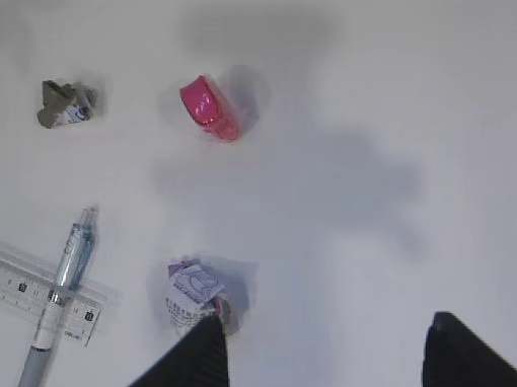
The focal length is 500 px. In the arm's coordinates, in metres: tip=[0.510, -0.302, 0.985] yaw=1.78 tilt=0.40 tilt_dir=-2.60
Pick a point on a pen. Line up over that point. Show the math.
Pen: at (79, 243)
Spot straight below the gripper: (357, 249)
Offset right in the image ≈ -0.181 m
Offset up in the image ≈ 0.004 m
Image right, in the arm's axes = (cos(yaw), sin(yaw)) = (cos(1.78), sin(1.78)) = (-0.208, 0.978)
Image up, in the arm's axes = (-sin(yaw), cos(yaw)) = (-0.978, -0.208)
Move = offset right × image right + offset up × image up = -0.181 × (-0.208, 0.978) + 0.004 × (-0.978, -0.208) = (0.034, -0.178) m
New position = tip + move = (0.510, -0.302) + (0.034, -0.178) = (0.544, -0.480) m
Length of the move = √(0.034² + (-0.178)²) = 0.181 m
Already lined up (within 0.02 m)? 0.181 ≥ 0.02, so no
